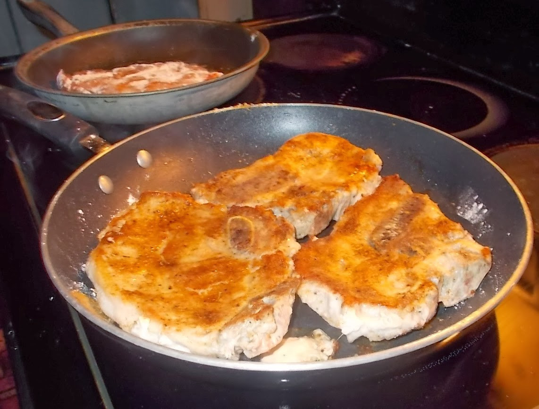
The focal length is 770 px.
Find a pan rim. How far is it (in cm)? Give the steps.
Pixel: (297, 366)
Opposite edges: (48, 272), (523, 272)
Size in the image = 523 - 48 = 475 px
Physical size ≈ 27.6 cm
Depth = focal length · physical size / size in the image = 770 · 27.6 / 475 = 44.7 cm
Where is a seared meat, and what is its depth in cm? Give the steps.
Pixel: (197, 274)
Opposite edges: (90, 254), (295, 292)
Size in the image = √((295 - 90)² + (292 - 254)²) = 208 px
Physical size ≈ 13.9 cm
Depth = focal length · physical size / size in the image = 770 · 13.9 / 208 = 51.5 cm
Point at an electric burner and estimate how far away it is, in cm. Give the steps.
Pixel: (432, 104)
Opposite edges: (342, 93), (506, 115)
Size in the image = √((506 - 342)² + (115 - 93)²) = 165 px
Physical size ≈ 16.4 cm
Depth = focal length · physical size / size in the image = 770 · 16.4 / 165 = 76.5 cm
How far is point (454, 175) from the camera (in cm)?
61.2
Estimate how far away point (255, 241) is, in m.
0.544
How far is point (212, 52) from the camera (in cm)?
85.7
